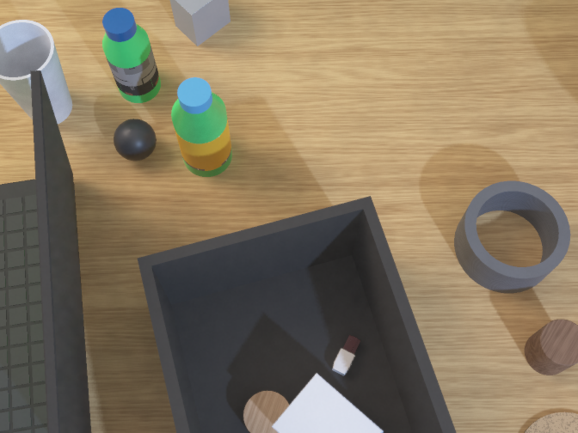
Say how far the spot at pixel (282, 90) is from the cylinder seen at (264, 411).
A) 34.2 centimeters B) 59.9 centimeters
A) 34.2 centimeters
Can you tell how far the cylinder seen at (264, 411) is from the camera?
A) 20.5 centimeters B) 44.7 centimeters C) 66.0 centimeters D) 30.3 centimeters
C) 66.0 centimeters
How far is the bottle seen at (201, 128) from me, looking through this camera?
A) 144.4 centimeters B) 68.7 centimeters
B) 68.7 centimeters
Please report the distance between the lens and the spot at pixel (204, 278).
A) 172.4 centimeters B) 67.6 centimeters C) 107.9 centimeters D) 275.2 centimeters
B) 67.6 centimeters
